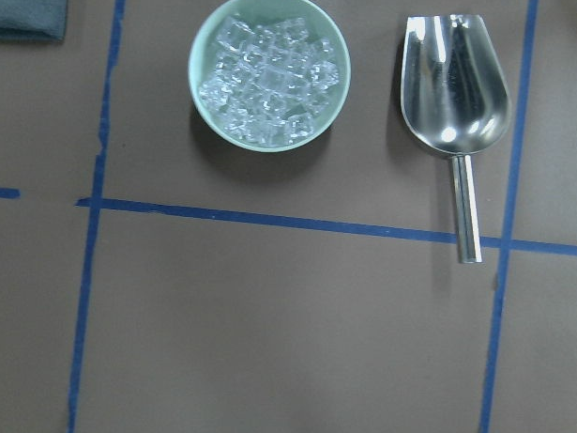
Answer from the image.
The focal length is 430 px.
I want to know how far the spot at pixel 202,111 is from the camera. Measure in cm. About 36.2 centimeters from the camera.
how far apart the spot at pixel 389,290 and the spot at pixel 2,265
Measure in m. Roughly 0.374 meters in a straight line.
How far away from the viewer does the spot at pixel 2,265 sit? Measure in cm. About 41.6 centimeters from the camera.
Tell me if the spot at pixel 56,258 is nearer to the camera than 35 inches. yep
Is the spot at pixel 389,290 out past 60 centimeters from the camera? nope
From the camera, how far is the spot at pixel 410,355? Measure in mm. 426 millimeters or so.
